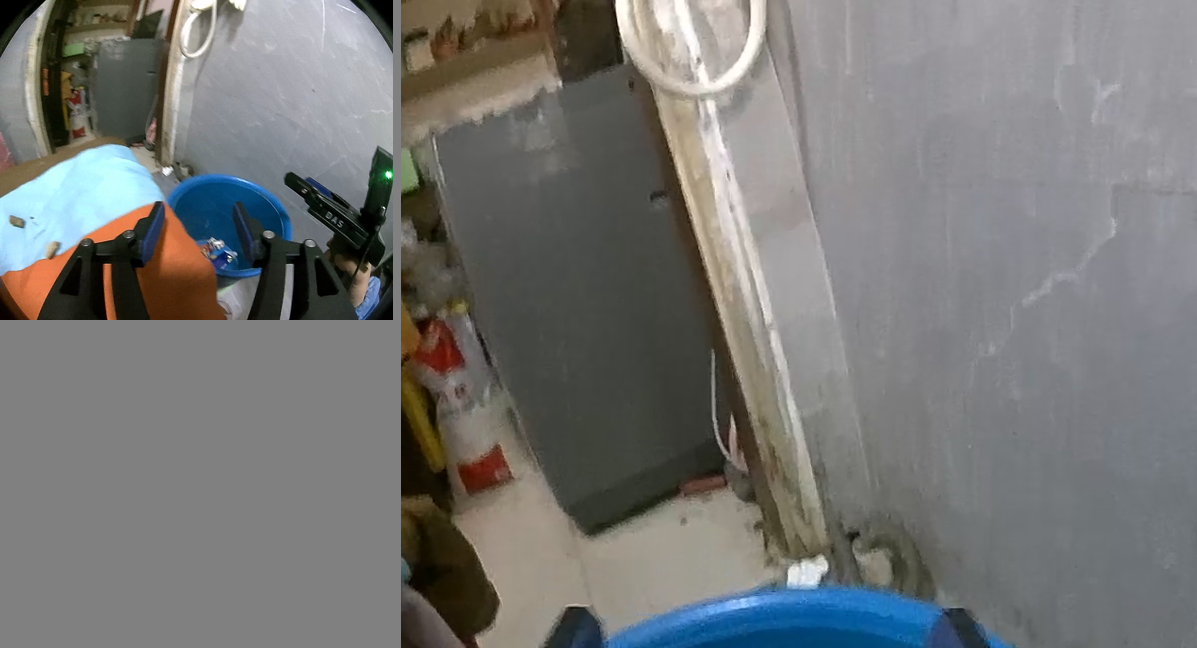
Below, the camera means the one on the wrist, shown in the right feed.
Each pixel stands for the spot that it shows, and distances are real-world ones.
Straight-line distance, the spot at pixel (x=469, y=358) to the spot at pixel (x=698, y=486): 76.0 cm.
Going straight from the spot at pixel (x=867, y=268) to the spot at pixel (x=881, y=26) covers 30.2 cm.
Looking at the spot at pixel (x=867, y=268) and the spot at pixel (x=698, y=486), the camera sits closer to the spot at pixel (x=867, y=268).
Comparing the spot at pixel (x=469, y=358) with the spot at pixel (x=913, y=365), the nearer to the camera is the spot at pixel (x=913, y=365).
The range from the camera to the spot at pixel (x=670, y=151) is 81.5 cm.
